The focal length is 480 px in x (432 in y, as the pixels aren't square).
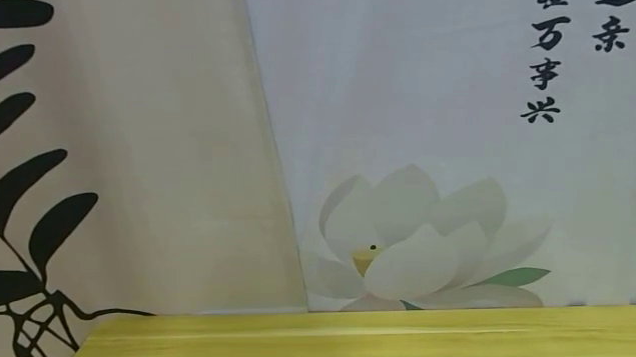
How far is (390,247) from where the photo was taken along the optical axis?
2.537 feet

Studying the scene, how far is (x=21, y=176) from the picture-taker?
68.1 centimetres

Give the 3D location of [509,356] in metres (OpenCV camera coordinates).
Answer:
(0.295, 0.304, 0.707)

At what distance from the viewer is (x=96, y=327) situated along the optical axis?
832mm

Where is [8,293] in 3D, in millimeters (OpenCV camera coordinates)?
(-416, 173, 648)

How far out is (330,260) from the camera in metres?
0.783

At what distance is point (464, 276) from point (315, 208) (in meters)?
0.292

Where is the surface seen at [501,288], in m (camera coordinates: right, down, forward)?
(0.319, 0.213, 0.806)

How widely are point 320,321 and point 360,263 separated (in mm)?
137

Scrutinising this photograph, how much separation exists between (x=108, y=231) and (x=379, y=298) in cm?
46.6

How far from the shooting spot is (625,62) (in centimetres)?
61.6

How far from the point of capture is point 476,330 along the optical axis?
763 millimetres

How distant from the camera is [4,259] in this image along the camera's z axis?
637mm

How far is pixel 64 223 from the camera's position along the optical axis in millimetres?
746

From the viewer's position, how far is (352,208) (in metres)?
0.737
